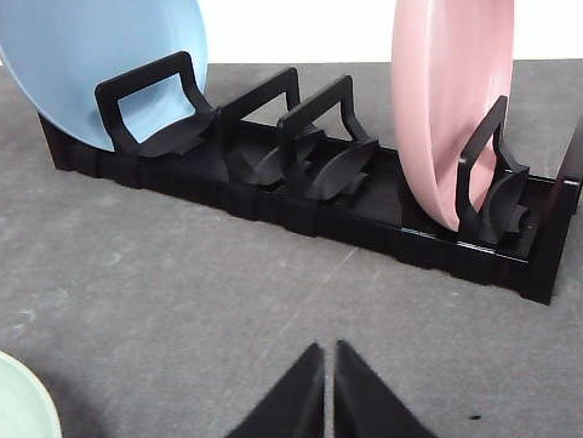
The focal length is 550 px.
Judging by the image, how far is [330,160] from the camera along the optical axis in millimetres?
449

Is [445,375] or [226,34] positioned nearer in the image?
[445,375]

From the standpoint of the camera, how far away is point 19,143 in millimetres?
530

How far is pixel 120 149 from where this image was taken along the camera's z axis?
1.443ft

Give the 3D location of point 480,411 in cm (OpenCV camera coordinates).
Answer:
(8.7, 8.9, 24.6)

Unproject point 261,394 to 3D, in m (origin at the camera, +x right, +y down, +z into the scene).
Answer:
(-0.014, 0.085, 0.264)

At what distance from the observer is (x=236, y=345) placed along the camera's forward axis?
293 millimetres

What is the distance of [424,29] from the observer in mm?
245

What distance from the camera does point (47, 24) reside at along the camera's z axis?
42.4cm

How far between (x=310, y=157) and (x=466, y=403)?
0.24 meters

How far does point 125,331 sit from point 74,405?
4.9 cm

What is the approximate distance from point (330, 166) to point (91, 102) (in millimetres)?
203

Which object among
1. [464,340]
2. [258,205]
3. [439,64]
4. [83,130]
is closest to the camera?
[464,340]

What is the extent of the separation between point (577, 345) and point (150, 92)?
0.38 metres

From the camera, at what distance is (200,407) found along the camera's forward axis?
26.0 centimetres

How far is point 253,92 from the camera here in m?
0.40

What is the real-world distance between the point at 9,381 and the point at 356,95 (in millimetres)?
447

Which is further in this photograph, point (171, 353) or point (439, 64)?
point (439, 64)

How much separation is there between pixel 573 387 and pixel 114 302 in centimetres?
25.2

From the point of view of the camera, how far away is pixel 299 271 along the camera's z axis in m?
0.34

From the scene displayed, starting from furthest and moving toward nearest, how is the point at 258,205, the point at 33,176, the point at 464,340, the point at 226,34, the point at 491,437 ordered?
1. the point at 226,34
2. the point at 33,176
3. the point at 258,205
4. the point at 464,340
5. the point at 491,437

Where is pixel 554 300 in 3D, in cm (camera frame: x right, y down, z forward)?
(15.1, 4.7, 30.7)

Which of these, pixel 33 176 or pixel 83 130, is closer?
pixel 83 130
